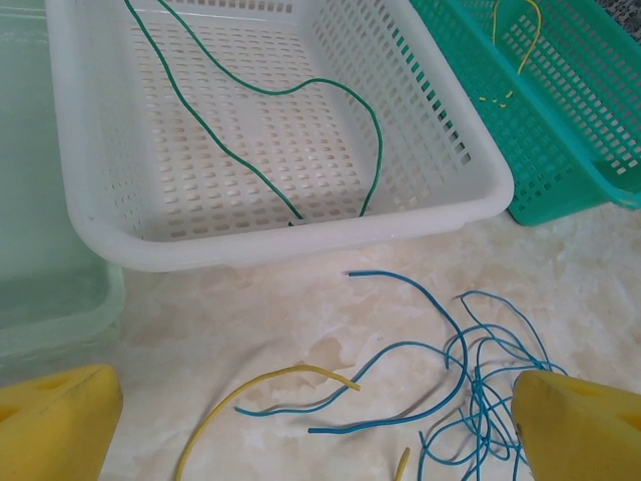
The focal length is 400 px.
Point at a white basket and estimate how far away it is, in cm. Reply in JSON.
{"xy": [158, 200], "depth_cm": 28.7}
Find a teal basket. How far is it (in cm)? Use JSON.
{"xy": [546, 114], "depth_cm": 31.8}
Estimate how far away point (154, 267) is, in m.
0.17
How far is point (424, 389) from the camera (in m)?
0.29
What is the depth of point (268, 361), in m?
0.27
